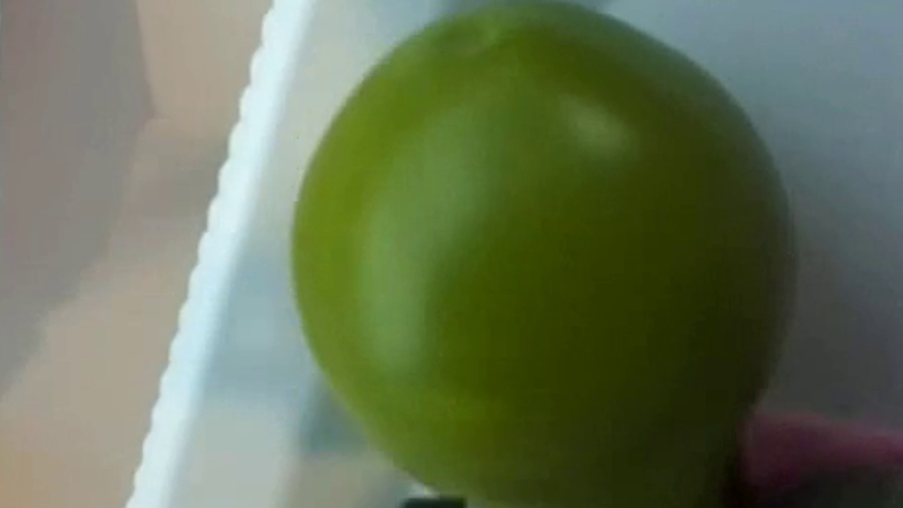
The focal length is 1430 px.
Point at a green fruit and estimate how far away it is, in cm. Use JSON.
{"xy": [542, 211], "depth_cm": 17.2}
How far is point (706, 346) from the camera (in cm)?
18.3
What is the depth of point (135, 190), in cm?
39.9
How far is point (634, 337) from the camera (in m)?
0.177
